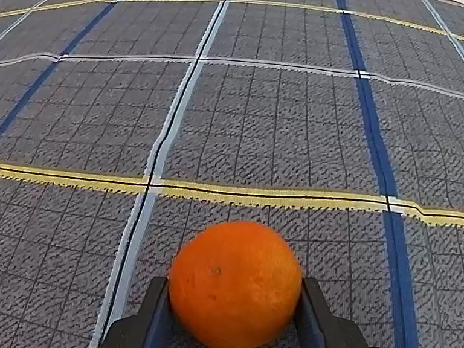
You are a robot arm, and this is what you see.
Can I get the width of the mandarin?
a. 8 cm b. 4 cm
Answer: b.
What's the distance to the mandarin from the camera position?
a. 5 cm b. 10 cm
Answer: b.
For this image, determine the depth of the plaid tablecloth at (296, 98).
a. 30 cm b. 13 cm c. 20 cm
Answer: c.
